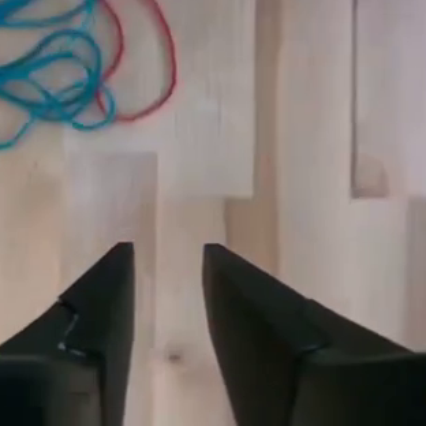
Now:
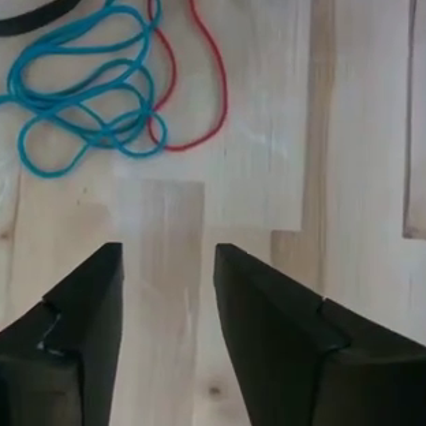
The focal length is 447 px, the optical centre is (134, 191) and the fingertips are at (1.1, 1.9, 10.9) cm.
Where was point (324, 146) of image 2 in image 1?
[273, 110]
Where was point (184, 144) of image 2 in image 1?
[134, 113]
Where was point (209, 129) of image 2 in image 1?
[159, 97]
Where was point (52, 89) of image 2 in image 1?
out of view
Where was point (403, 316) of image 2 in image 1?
[352, 276]
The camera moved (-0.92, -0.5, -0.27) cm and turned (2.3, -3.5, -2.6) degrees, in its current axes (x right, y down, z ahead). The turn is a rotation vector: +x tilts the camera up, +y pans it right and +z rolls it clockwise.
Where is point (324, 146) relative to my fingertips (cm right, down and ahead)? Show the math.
In image 1: (273, 110)
Lens distortion: small
With the camera's turn undone = (273, 110) rotated by (-2.3, 3.5, 2.6) degrees = (306, 134)
Parallax in x = 306 - 324 = -18 px
Pixels from centre = 306 - 134 = 172 px
Depth = (focal length * move right - pixels from centre * move ahead) / parallax = (447 * (-0.92) - 172 * (-0.27)) / (-18) = (-411.24 - (-46.44)) / (-18) = -364.8 / (-18) = 20.3 cm
Right of the camera = (x - centre x) * depth / focal length = (324 - 134) * 20.3 / 447 = 8.6 cm
Down from the camera = (y - centre y) * depth / focal length = (146 - 191) * 20.3 / 447 = -2.0 cm
From the fingertips = (right, down, depth) - fingertips = (8.6, -2.0, 20.3) - (1.1, 1.9, 10.9) = (7.5, -3.9, 9.4) cm
Would the fingertips close on that exact spot? no
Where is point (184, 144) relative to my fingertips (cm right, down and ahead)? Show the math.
In image 1: (134, 113)
Lens distortion: small
With the camera's turn undone = (134, 113) rotated by (-2.3, 3.5, 2.6) degrees = (164, 132)
Parallax in x = 164 - 184 = -20 px
Pixels from centre = 164 - 134 = 30 px
Depth = (focal length * move right - pixels from centre * move ahead) / parallax = (447 * (-0.92) - 30 * (-0.27)) / (-20) = (-411.24 - (-8.1)) / (-20) = -403.14 / (-20) = 20.2 cm
Right of the camera = (x - centre x) * depth / focal length = (184 - 134) * 20.2 / 447 = 2.3 cm
Down from the camera = (y - centre y) * depth / focal length = (144 - 191) * 20.2 / 447 = -2.1 cm
From the fingertips = (right, down, depth) - fingertips = (2.3, -2.1, 20.2) - (1.1, 1.9, 10.9) = (1.2, -4.0, 9.3) cm
Would the fingertips close on that exact spot? no
